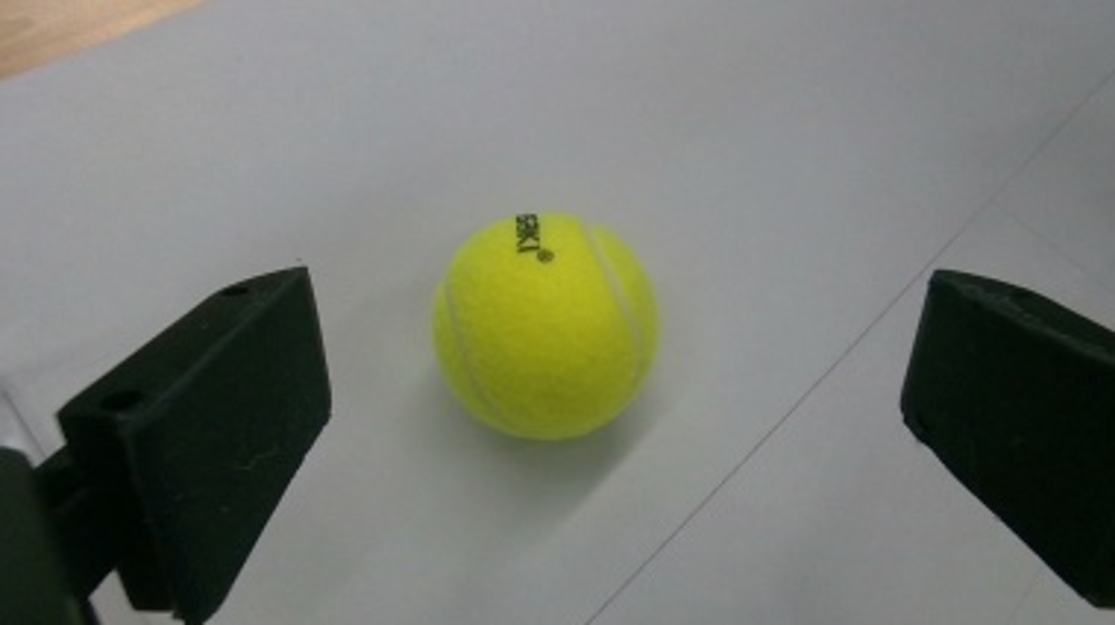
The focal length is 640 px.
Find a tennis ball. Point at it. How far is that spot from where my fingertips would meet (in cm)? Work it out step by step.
Where the fingertips would meet: pixel (603, 324), depth ≈ 10.8 cm
Tennis ball: pixel (547, 327), depth ≈ 15.9 cm
Ahead = object depth - fingertip depth = 15.9 - 10.8 = 5.1 cm
Right of the fingertips ≈ -1.2 cm
Down from the fingertips ≈ -0.2 cm
Straight-line distance = sqrt(ahead^2 + right^2 + down^2) = sqrt(5.1^2 + (-1.2)^2 + (-0.2)^2) = 5.2 cm
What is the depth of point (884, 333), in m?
0.24
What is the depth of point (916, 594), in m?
0.20
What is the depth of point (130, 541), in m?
0.06
